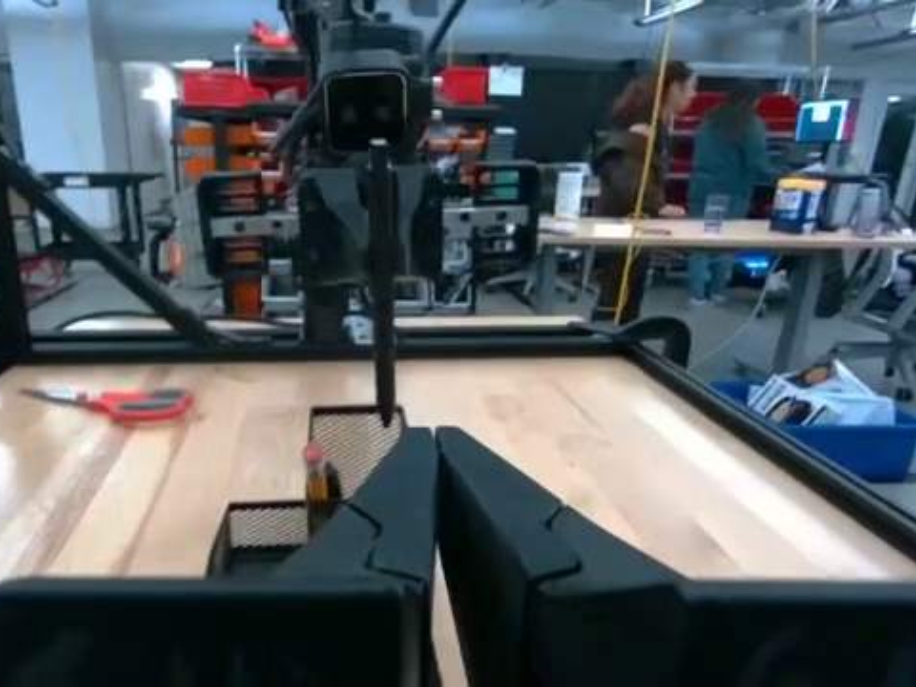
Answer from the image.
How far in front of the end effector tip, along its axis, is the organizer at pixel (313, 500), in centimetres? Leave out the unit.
12.8
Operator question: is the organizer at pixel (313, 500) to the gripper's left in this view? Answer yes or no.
Yes.
